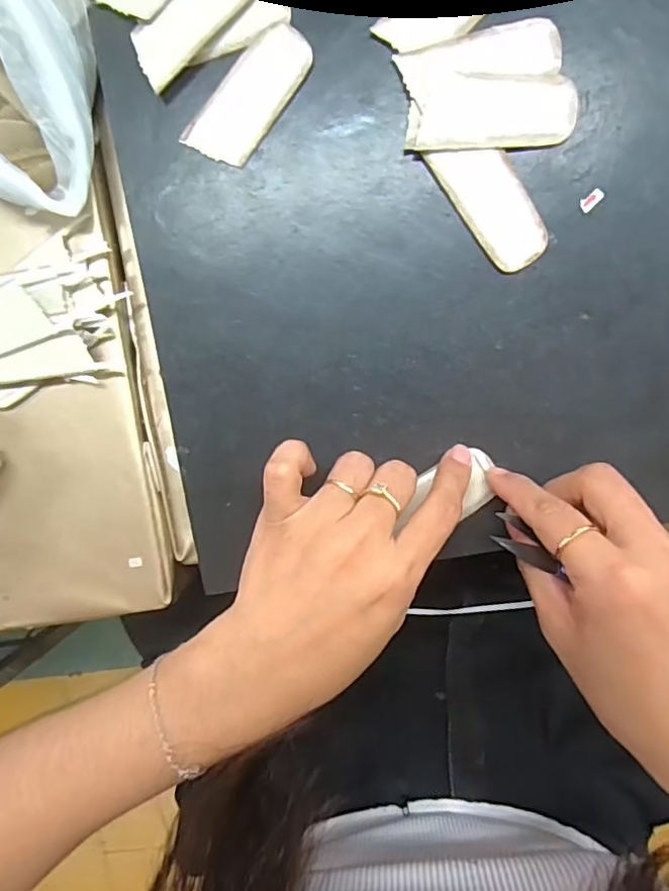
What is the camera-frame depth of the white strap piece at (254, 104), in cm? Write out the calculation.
Edges: (298, 31), (205, 156)
True size across the view ~ 7.5 cm
Apparent size = sqrt((298 - 205)**2 + (156 - 31)**2) = 156 px
Focal length ~ 560 px
Depth = focal length * true size / apparent size = 560 * 7.5 / 156 = 26.9 cm
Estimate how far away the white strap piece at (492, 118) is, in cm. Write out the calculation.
Edges: (409, 113), (578, 109)
True size across the view ~ 7.9 cm
Apparent size = sqrt((578 - 409)**2 + (113 - 109)**2) = 169 px
Depth = focal length * true size / apparent size = 560 * 7.9 / 169 = 26.2 cm
